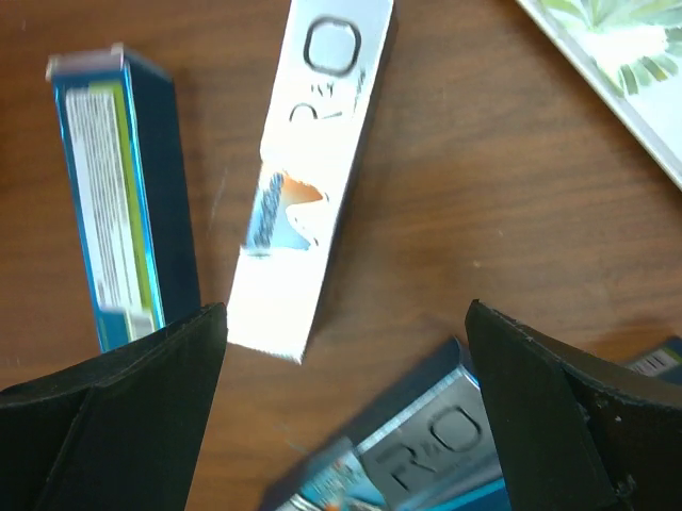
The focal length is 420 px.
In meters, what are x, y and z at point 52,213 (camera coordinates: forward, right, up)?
(0.281, -0.202, 0.033)

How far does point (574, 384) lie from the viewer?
3.07 inches

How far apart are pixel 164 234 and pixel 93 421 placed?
181 millimetres

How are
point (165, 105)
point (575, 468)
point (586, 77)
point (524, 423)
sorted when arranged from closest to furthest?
point (575, 468) < point (524, 423) < point (586, 77) < point (165, 105)

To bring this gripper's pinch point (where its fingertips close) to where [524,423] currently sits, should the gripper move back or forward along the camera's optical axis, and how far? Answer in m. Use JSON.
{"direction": "back", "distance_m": 0.048}

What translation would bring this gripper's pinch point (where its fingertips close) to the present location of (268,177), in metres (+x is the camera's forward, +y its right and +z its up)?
(0.061, -0.039, 0.060)

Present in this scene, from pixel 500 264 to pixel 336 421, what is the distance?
14.8cm

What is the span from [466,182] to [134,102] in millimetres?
179

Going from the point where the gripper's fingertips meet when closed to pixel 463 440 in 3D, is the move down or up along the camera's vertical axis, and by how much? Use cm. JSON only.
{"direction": "down", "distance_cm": 7.7}

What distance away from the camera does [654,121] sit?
201mm

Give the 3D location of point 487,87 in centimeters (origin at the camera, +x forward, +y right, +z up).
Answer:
(21.6, 7.2, 9.0)

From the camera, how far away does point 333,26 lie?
0.610 ft

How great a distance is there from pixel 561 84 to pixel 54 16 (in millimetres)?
292

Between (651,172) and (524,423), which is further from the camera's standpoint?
(651,172)

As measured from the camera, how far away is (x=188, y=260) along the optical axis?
262mm

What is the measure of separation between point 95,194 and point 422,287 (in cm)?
19.1

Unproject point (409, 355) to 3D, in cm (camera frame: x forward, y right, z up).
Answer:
(26.0, 3.7, -5.8)

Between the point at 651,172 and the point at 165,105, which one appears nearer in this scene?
the point at 651,172

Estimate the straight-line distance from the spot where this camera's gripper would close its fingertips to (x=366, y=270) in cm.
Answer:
10.4

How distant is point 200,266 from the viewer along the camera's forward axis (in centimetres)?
27.1

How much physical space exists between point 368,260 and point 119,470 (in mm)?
182

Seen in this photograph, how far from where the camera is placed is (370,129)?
229mm

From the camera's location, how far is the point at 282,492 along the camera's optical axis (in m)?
0.277

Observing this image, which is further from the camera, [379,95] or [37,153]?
[37,153]

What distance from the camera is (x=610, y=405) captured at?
0.067 metres

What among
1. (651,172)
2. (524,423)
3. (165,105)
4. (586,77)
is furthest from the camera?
(165,105)

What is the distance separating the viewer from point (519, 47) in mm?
209
